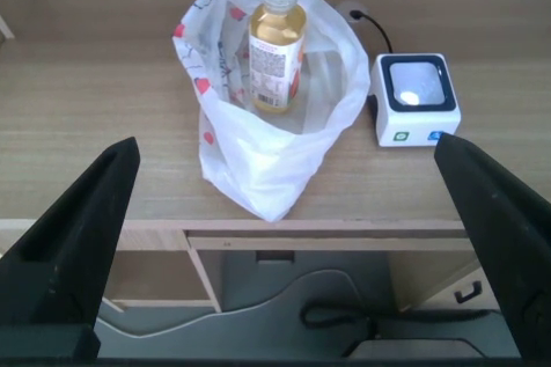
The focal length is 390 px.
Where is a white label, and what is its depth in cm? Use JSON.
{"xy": [274, 59], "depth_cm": 45.3}
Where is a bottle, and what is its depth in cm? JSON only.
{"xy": [279, 15], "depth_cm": 41.9}
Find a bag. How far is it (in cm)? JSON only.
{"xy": [264, 148], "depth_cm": 37.7}
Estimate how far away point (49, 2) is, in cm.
67.6
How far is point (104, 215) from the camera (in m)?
0.10
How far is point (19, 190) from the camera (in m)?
0.47
